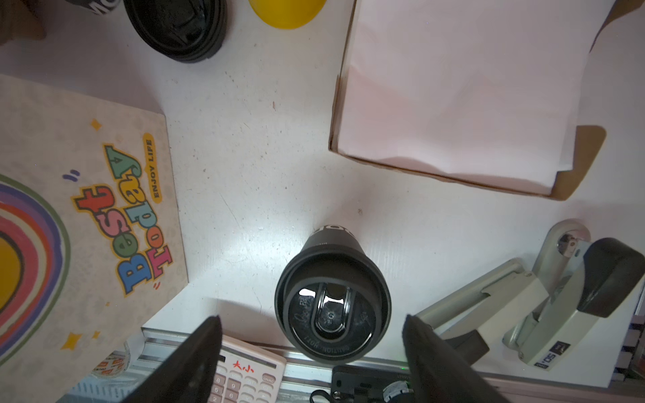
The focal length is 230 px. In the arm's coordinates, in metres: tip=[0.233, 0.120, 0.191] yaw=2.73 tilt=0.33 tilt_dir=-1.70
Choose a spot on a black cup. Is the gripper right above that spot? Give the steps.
Black cup: pixel (332, 294)
Going straight down, the gripper lands at: (322, 261)
Offset right in the picture: about 0.008 m
Offset up in the picture: about -0.021 m
Picture right, in the arm's axes = (cos(yaw), sin(yaw)) = (cos(2.73), sin(2.73)) = (-0.916, 0.400)
Picture up, in the arm's axes = (-sin(yaw), cos(yaw)) = (-0.400, -0.916)
Move = offset right * picture right + offset up * picture up = 0.008 * (-0.916, 0.400) + (-0.021) * (-0.400, -0.916) = (0.001, 0.022) m
Target = tip + move = (0.233, 0.120) + (0.001, 0.022) = (0.234, 0.142) m
Length of the move = sqrt(0.001^2 + 0.022^2) = 0.022 m
Lined up (within 0.02 m)? 0.022 >= 0.02, so no
